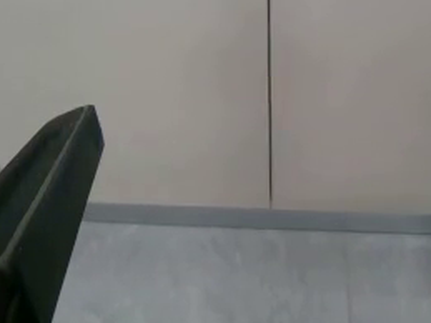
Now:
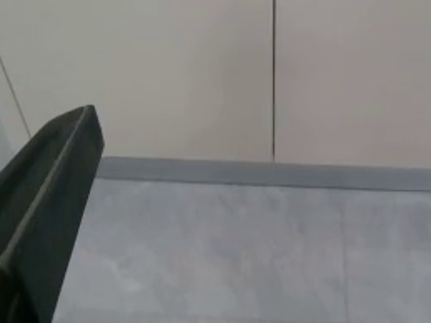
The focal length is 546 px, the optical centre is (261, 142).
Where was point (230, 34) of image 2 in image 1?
[221, 78]
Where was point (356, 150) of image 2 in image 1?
[362, 197]
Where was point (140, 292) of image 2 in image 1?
out of view
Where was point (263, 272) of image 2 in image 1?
out of view
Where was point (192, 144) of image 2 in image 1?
[182, 190]
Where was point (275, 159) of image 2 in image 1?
[273, 204]
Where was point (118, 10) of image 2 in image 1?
[97, 53]
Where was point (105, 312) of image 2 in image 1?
out of view
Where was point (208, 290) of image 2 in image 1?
out of view
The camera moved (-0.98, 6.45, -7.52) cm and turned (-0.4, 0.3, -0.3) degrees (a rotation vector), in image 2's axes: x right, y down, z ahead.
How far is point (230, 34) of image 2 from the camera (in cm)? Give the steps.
In image 1: (221, 78)
Lens distortion: small
Corrected for the turn = (221, 78) rotated by (0.4, -0.3, 0.3) degrees = (218, 74)
Parallax in y = 74 − 34 = 40 px
Pixels from centre = 74 − 142 = -68 px
Depth = (focal length × move down − pixels from centre × move ahead) ÷ parallax = (546 × 6.45 − (-68) × (-7.52)) ÷ 40 = (3521.7 − 511.36) ÷ 40 = 3010.34 ÷ 40 = 75.3 cm
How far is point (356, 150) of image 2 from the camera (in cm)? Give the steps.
In image 1: (362, 197)
Lens distortion: small
Corrected for the turn = (362, 197) rotated by (0.4, -0.3, 0.3) degrees = (359, 194)
Parallax in y = 194 − 150 = 44 px
Pixels from centre = 194 − 142 = 52 px
Depth = (focal length × move down − pixels from centre × move ahead) ÷ parallax = (546 × 6.45 − 52 × (-7.52)) ÷ 44 = (3521.7 − (-391.04)) ÷ 44 = 3912.74 ÷ 44 = 88.9 cm
